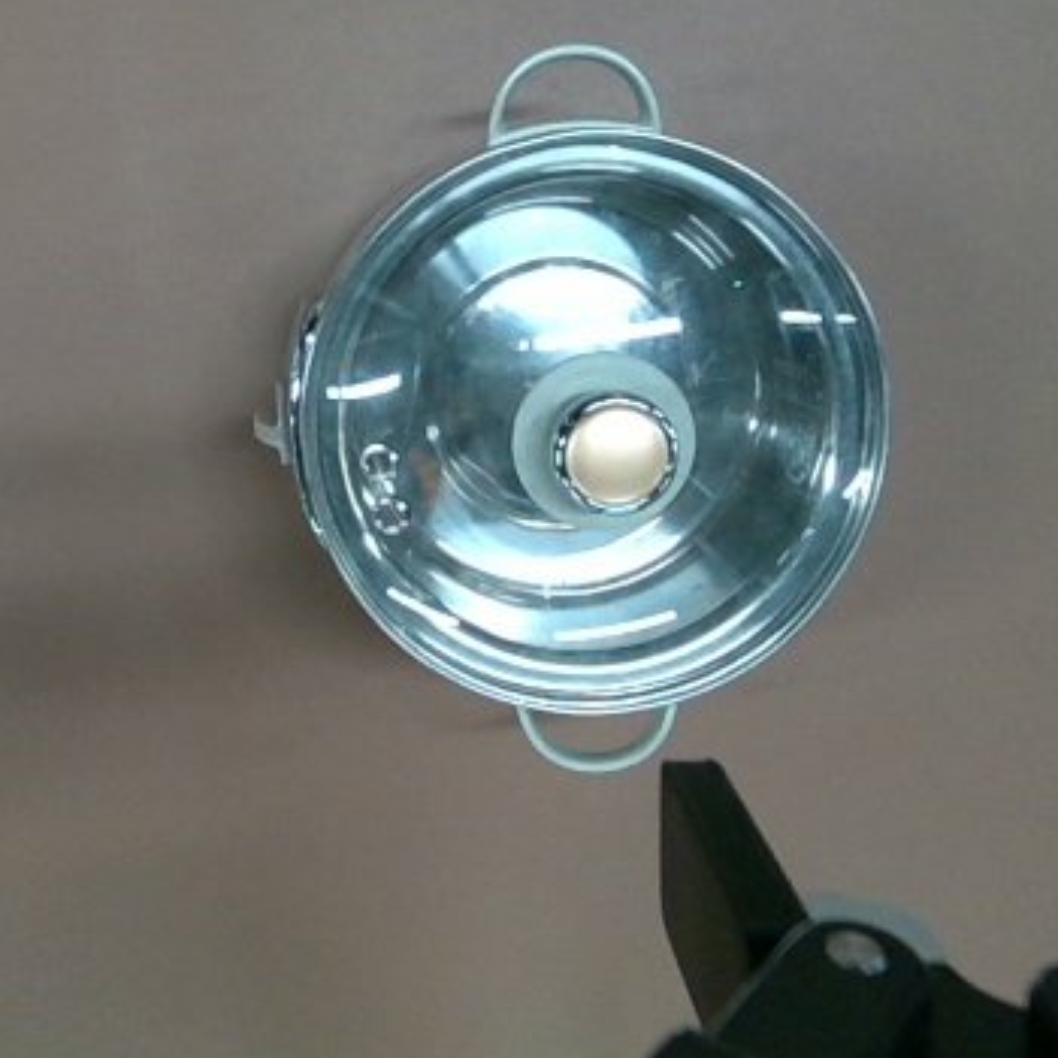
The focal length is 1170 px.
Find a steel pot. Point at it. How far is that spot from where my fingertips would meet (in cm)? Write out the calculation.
Where the fingertips would meet: at (317, 784), depth ≈ 16.4 cm
Steel pot: at (578, 427), depth ≈ 42.6 cm
Forward = object depth − fingertip depth = 42.6 − 16.4 = 26.2 cm
Right of the fingertips ≈ 7.8 cm
Down from the fingertips ≈ -3.5 cm
Distance = √(forward² + right² + down²) = √(26.2² + 7.8² + (-3.5)²) = 27.6 cm
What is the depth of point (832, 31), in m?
0.59
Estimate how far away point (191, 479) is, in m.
0.61
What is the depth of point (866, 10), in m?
0.59
